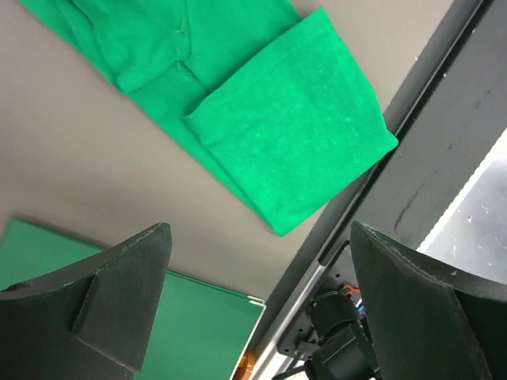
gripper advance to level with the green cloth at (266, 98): 193 mm.
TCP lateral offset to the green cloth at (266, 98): Right: 6 mm.
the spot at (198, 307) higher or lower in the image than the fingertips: Lower.
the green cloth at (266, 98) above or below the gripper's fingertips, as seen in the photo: Above.
